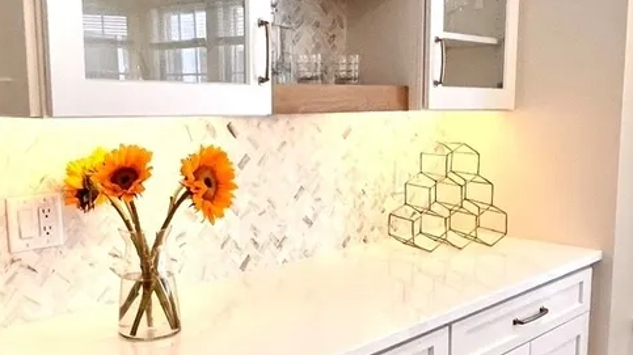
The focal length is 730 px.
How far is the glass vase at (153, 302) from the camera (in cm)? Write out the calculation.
Opposite edges: (139, 271), (139, 341)
Actual size: about 14.6 cm
Size in the image = 341 - 271 = 70 px
Depth = focal length * actual size / size in the image = 730 * 14.6 / 70 = 152.3 cm
